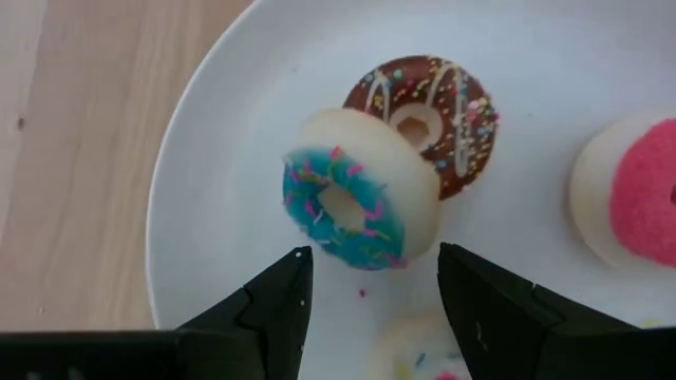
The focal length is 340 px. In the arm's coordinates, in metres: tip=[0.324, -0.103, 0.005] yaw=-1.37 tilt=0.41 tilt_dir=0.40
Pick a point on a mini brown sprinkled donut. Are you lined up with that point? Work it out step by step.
Mini brown sprinkled donut: pixel (438, 116)
Spot straight below the gripper: (372, 252)
Offset right in the picture ≈ 0.019 m
Offset up in the picture ≈ 0.040 m
Picture right, in the arm's axes = (cos(yaw), sin(yaw)) = (cos(-1.37), sin(-1.37)) = (0.199, -0.980)
Picture up, in the arm's axes = (-sin(yaw), cos(yaw)) = (0.980, 0.199)
Move = offset right × picture right + offset up × picture up = 0.019 × (0.199, -0.980) + 0.040 × (0.980, 0.199) = (0.043, -0.011) m
Target = tip + move = (0.324, -0.103) + (0.043, -0.011) = (0.367, -0.114) m
Distance to move = √(0.043² + (-0.011)²) = 0.044 m
Lined up (within 0.02 m)? 0.044 ≥ 0.02, so no
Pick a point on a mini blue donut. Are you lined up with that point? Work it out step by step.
Mini blue donut: pixel (343, 206)
Spot straight below the gripper: (372, 252)
Offset right in the picture ≈ -0.007 m
Offset up in the picture ≈ 0.014 m
Picture right, in the arm's axes = (cos(yaw), sin(yaw)) = (cos(-1.37), sin(-1.37)) = (0.199, -0.980)
Picture up, in the arm's axes = (-sin(yaw), cos(yaw)) = (0.980, 0.199)
Move = offset right × picture right + offset up × picture up = -0.007 × (0.199, -0.980) + 0.014 × (0.980, 0.199) = (0.012, 0.010) m
Target = tip + move = (0.324, -0.103) + (0.012, 0.010) = (0.336, -0.093) m
Distance to move = √(0.012² + 0.010²) = 0.016 m
Lined up (within 0.02 m)? 0.016 < 0.02, so yes
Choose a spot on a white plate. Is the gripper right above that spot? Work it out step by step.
White plate: pixel (243, 158)
Spot straight below the gripper: (372, 252)
Offset right in the picture ≈ -0.044 m
Offset up in the picture ≈ 0.031 m
Picture right, in the arm's axes = (cos(yaw), sin(yaw)) = (cos(-1.37), sin(-1.37)) = (0.199, -0.980)
Picture up, in the arm's axes = (-sin(yaw), cos(yaw)) = (0.980, 0.199)
Move = offset right × picture right + offset up × picture up = -0.044 × (0.199, -0.980) + 0.031 × (0.980, 0.199) = (0.022, 0.049) m
Target = tip + move = (0.324, -0.103) + (0.022, 0.049) = (0.346, -0.054) m
Distance to move = √(0.022² + 0.049²) = 0.054 m
Lined up (within 0.02 m)? 0.054 ≥ 0.02, so no
